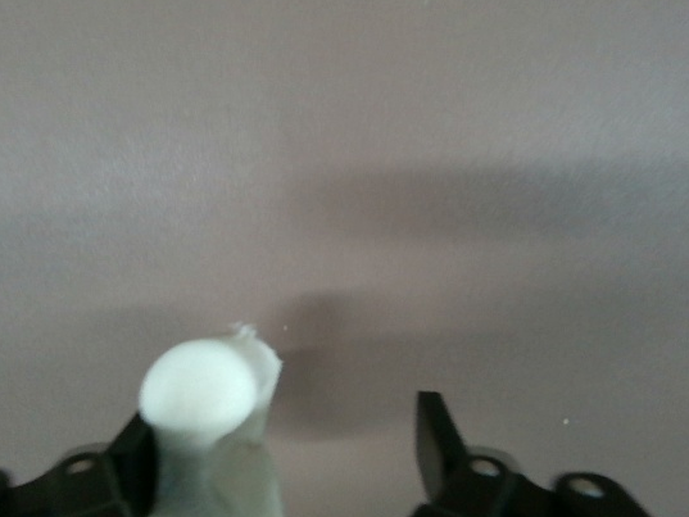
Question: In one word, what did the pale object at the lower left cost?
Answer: Unknown

Question: Find the left/right offset of the spot located at x=205, y=395 relative to the tips of the gripper. Tell me briefly.
Answer: About 22 mm left, I think.

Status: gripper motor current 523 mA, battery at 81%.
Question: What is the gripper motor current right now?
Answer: 523 mA.

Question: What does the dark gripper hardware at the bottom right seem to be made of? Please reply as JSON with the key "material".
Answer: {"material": "black plastic or painted metal"}

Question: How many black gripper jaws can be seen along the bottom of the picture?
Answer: Two.

